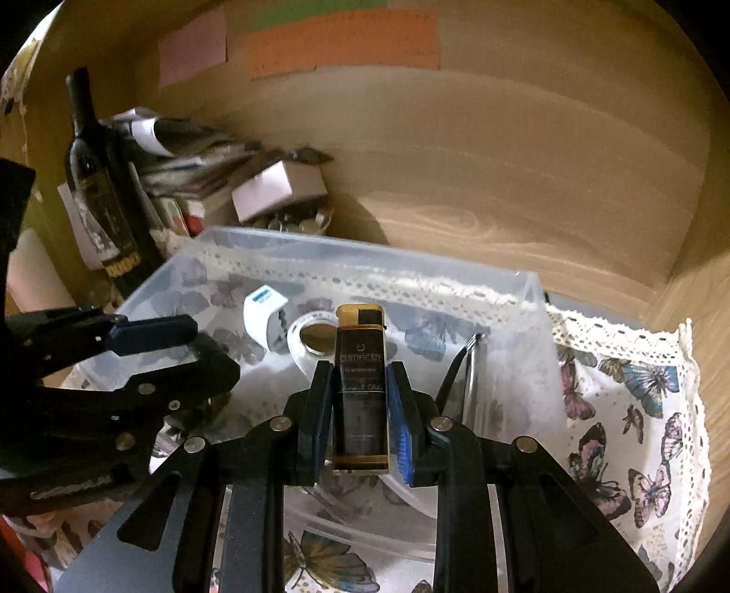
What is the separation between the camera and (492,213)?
0.811 ft

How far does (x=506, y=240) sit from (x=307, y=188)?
20.8 cm

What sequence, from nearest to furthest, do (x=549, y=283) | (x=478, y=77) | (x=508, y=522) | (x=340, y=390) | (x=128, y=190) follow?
(x=508, y=522) → (x=340, y=390) → (x=478, y=77) → (x=128, y=190) → (x=549, y=283)

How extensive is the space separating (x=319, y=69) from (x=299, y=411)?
0.291 m

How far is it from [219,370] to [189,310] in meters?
0.161

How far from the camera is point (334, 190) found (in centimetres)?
29.6

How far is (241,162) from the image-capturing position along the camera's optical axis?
0.246m

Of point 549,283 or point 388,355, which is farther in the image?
point 549,283

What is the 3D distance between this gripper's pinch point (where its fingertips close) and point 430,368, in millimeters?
84

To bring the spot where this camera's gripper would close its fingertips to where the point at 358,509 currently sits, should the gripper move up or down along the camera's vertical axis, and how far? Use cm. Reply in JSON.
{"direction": "down", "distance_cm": 7.7}

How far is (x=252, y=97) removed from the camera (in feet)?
0.797

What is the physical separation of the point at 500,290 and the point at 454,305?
2.36 inches

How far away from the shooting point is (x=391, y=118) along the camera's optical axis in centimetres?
22.3

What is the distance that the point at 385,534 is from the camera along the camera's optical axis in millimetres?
112

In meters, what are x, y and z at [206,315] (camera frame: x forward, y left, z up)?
(0.234, 0.141, -0.013)

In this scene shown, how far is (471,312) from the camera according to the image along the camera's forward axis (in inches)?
8.92

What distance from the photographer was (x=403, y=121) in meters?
0.221

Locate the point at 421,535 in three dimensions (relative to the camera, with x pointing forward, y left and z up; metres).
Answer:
(0.110, -0.034, -0.125)

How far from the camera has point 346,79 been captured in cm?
20.7

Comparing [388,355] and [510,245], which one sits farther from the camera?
[510,245]

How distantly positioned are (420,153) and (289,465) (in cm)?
26.4

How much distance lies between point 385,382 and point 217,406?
0.411 ft

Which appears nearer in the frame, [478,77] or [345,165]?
[478,77]

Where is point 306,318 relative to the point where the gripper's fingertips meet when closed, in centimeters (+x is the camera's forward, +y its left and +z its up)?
(5.2, 3.4, 2.6)

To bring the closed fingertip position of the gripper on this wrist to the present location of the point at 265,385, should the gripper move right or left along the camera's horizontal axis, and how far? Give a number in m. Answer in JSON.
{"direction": "left", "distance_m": 0.066}

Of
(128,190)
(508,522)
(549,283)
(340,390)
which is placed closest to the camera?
(508,522)

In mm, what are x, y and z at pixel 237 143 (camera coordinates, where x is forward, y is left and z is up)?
(267, 140, 183)
